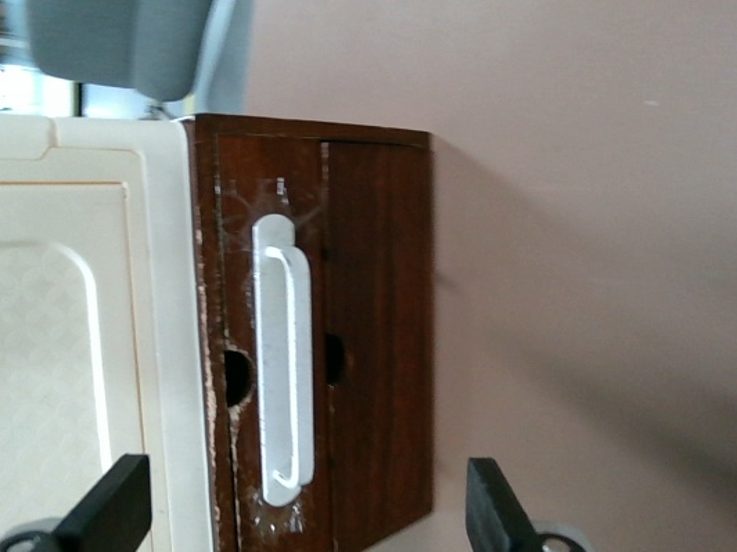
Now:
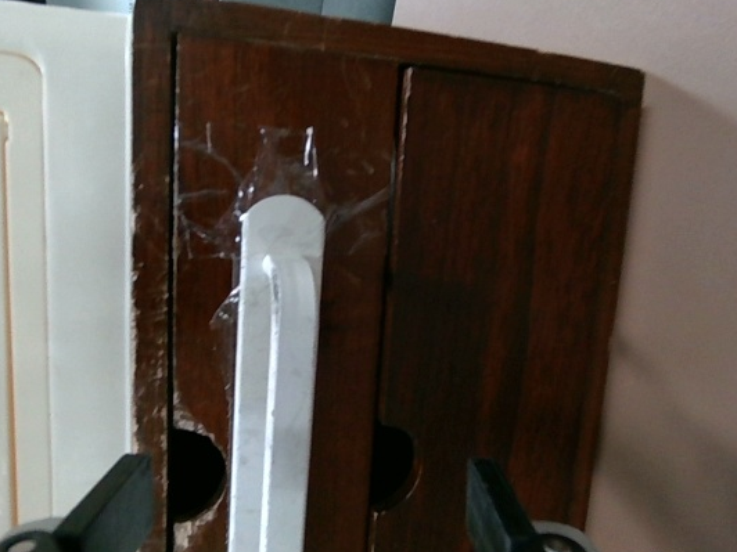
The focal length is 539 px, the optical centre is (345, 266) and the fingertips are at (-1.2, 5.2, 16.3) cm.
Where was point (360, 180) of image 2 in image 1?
[306, 202]
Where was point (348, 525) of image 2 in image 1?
[318, 395]
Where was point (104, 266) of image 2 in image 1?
[180, 264]
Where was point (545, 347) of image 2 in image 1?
[402, 282]
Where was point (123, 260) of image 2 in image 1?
[190, 259]
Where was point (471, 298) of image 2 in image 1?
[365, 259]
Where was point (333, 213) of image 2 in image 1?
[295, 221]
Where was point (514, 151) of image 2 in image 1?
[377, 179]
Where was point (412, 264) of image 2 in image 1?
[336, 245]
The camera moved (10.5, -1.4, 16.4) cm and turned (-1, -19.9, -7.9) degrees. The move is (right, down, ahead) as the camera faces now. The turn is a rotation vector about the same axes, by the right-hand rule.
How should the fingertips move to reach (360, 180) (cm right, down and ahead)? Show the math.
Same point in image 1: (306, 202)
Lens distortion: small
With the camera's turn undone = (306, 202) rotated by (1, 19.9, 7.9) degrees = (507, 198)
Shift in x = 507 - 360 = 147 px
Pixels from centre = 507 - 345 = 162 px
Depth = (focal length * move right - pixels from centre * move ahead) / shift = (539 * 10.5 - 162 * 16.4) / 147 = (5659.5 - 2656.8) / 147 = 3002.7 / 147 = 20.4 cm
Right of the camera = (x - centre x) * depth / focal length = (360 - 345) * 20.4 / 539 = 0.6 cm
Down from the camera = (y - centre y) * depth / focal length = (180 - 266) * 20.4 / 539 = -3.3 cm
From the fingertips = (right, down, depth) - fingertips = (0.6, -3.3, 20.4) - (-1.2, 5.2, 16.3) = (1.8, -8.5, 4.1) cm
Would closing now pinch that exact spot? no
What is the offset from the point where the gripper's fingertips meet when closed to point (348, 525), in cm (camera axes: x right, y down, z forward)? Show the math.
Same point in image 1: (318, 395)
Lens distortion: small
With the camera's turn undone = (318, 395) rotated by (1, 19.9, 7.9) degrees = (491, 398)
Shift in x = 491 - 348 = 143 px
Pixels from centre = 491 - 345 = 146 px
Depth = (focal length * move right - pixels from centre * move ahead) / shift = (539 * 10.5 - 146 * 16.4) / 143 = (5659.5 - 2394.4) / 143 = 3265.1 / 143 = 22.8 cm
Right of the camera = (x - centre x) * depth / focal length = (348 - 345) * 22.8 / 539 = 0.1 cm
Down from the camera = (y - centre y) * depth / focal length = (525 - 266) * 22.8 / 539 = 11.0 cm
From the fingertips = (right, down, depth) - fingertips = (0.1, 11.0, 22.8) - (-1.2, 5.2, 16.3) = (1.3, 5.8, 6.5) cm
Would closing now pinch that exact spot? no
